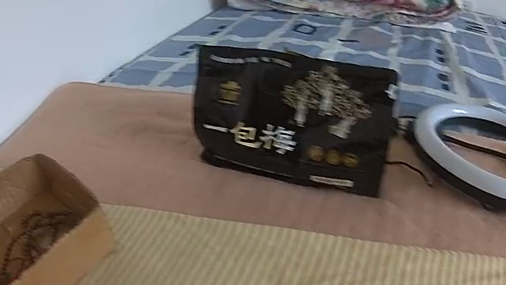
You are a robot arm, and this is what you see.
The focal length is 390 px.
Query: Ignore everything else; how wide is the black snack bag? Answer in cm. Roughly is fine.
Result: 14cm.
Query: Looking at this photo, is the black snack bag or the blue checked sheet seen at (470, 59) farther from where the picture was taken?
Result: The blue checked sheet.
